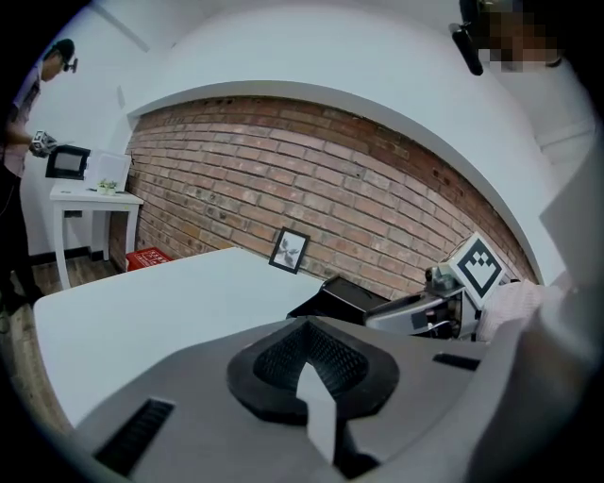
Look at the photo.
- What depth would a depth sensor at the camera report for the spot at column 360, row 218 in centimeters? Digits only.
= 51.7
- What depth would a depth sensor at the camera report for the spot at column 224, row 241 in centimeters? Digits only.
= 57.1
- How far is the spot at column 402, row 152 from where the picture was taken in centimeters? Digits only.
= 47.2
